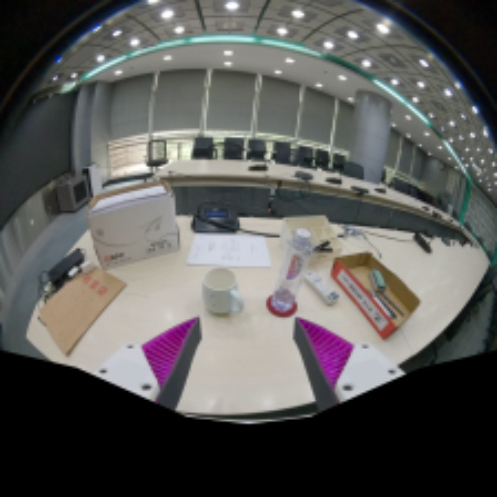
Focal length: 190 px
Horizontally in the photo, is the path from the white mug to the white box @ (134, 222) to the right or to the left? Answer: Left.
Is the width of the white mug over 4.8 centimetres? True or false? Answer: True.
